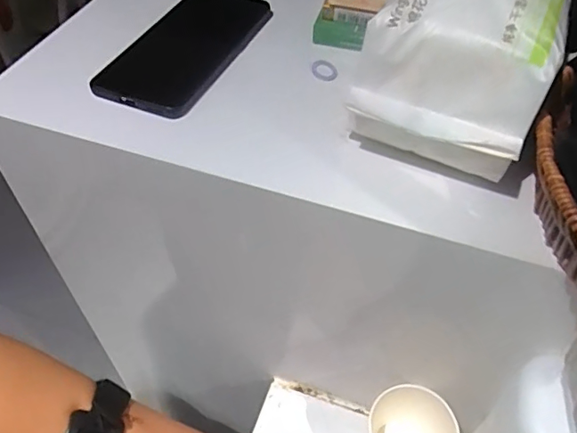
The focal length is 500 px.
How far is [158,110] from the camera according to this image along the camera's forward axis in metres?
0.355

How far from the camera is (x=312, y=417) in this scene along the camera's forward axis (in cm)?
52.0

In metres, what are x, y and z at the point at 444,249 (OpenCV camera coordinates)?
(0.095, 0.020, 0.305)

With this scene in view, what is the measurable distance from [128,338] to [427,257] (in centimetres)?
43.9

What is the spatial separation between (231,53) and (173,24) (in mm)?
68

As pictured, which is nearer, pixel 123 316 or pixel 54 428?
pixel 54 428

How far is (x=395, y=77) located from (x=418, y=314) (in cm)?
18.3

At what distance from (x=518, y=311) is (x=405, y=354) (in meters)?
0.113

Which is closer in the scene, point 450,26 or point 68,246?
point 450,26

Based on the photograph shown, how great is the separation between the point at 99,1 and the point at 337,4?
22.5 cm

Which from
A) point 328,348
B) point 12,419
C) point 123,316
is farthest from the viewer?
point 123,316

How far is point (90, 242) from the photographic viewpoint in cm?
50.2

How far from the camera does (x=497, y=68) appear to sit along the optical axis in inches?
10.57

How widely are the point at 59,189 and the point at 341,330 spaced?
0.268 meters

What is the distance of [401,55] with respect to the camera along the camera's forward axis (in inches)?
11.29

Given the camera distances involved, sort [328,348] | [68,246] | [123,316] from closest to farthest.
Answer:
[328,348] → [68,246] → [123,316]

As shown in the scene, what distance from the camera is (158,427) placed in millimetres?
351

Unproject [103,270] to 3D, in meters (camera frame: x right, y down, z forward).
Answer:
(-0.202, 0.059, 0.549)

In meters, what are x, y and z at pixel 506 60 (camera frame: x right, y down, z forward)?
(0.115, -0.083, 0.265)

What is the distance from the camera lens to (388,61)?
291 mm

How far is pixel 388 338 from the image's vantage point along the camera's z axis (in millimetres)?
420

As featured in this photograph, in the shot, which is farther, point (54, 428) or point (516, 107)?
point (54, 428)

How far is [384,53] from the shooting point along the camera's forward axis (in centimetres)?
28.9
